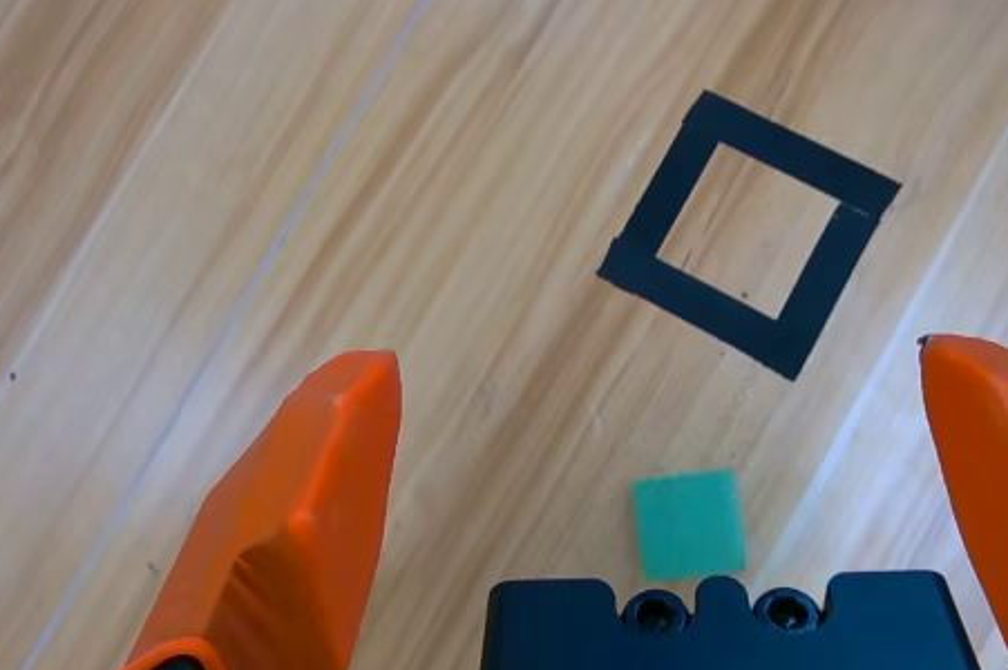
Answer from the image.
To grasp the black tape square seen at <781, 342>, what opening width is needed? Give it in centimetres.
10.1 centimetres wide.
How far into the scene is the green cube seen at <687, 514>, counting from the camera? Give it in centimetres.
It's 34.6 centimetres away.
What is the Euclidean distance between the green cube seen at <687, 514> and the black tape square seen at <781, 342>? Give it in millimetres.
Just about 93 millimetres.
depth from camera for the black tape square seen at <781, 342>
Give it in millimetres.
391 millimetres from the camera.
